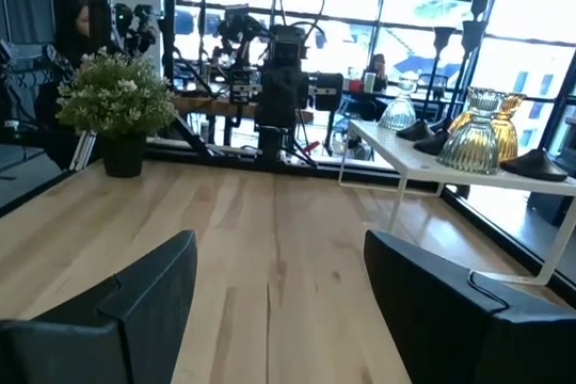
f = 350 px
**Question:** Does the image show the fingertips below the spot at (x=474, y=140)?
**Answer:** yes

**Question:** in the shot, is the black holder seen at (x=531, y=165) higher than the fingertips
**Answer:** yes

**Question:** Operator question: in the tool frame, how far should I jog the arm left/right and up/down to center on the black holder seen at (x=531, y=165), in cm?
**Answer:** 31.6 cm to the right, 6.1 cm down

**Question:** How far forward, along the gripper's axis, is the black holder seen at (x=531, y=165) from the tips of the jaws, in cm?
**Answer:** 29.7 cm

